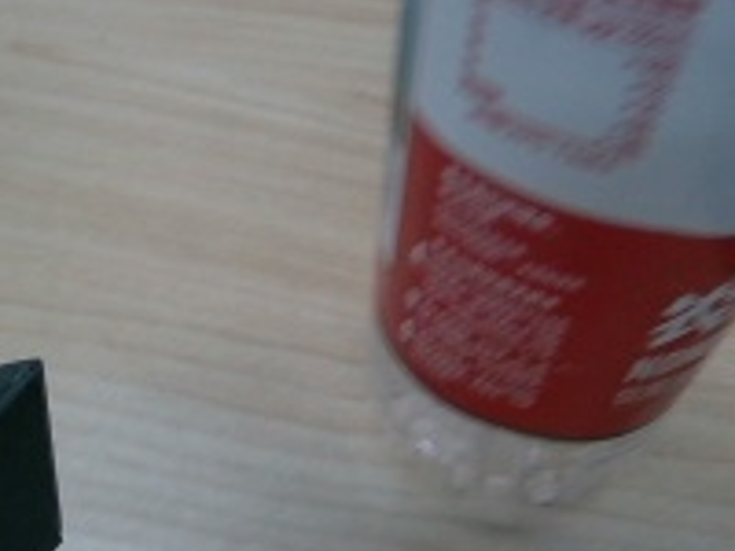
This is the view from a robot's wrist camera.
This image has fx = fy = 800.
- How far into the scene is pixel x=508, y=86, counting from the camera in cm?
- ~9.4 centimeters
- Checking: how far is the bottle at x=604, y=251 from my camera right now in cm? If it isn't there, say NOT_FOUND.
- ~10.4 centimeters
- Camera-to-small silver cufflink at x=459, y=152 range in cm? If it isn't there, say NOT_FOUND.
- NOT_FOUND
